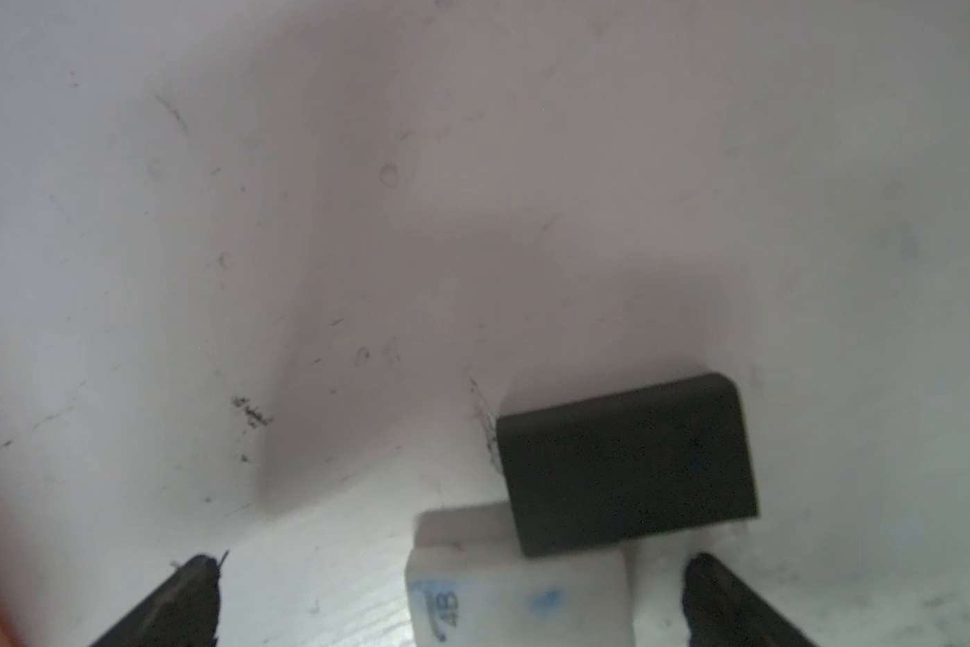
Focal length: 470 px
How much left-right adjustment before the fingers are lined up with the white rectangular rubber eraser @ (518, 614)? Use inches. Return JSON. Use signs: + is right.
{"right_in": 0.5}
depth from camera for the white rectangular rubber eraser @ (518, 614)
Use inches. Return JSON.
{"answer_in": 3.7}
